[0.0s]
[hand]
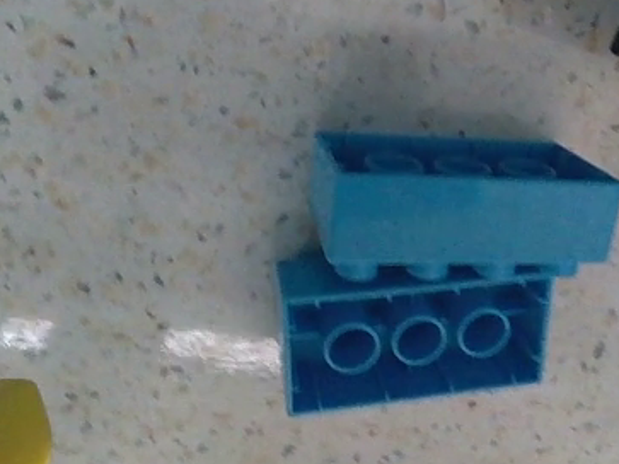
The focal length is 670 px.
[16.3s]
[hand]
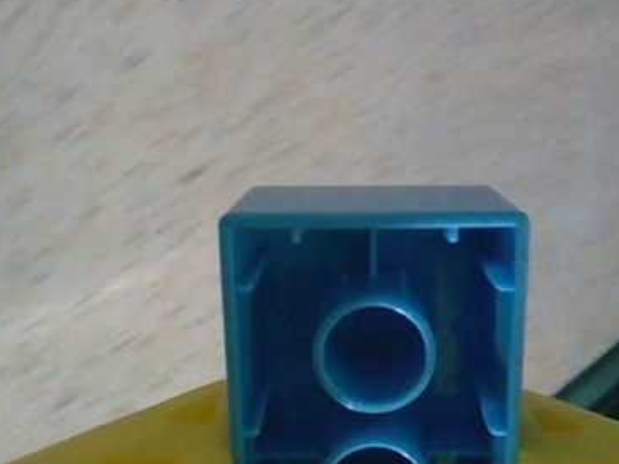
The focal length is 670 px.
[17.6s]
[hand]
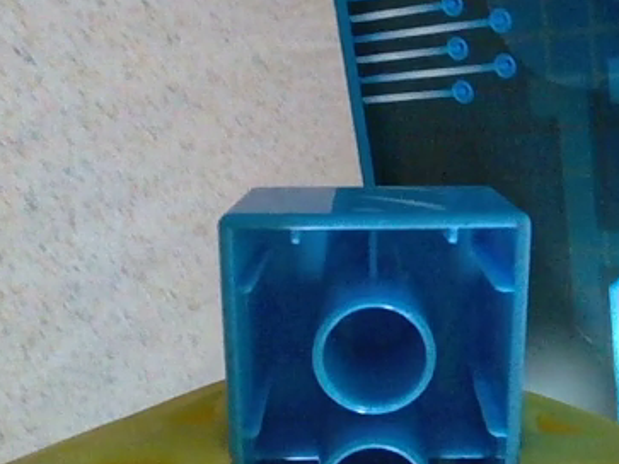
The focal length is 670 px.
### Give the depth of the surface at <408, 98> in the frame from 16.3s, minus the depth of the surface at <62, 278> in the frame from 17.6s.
-4.0 inches

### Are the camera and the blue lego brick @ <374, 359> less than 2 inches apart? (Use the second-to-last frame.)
no

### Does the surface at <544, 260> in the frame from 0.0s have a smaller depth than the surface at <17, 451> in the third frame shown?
yes

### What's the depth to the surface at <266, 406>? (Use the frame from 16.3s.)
3.1 inches

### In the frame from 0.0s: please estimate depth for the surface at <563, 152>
6.2 inches

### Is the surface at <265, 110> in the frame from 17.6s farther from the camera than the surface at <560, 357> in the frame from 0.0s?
yes

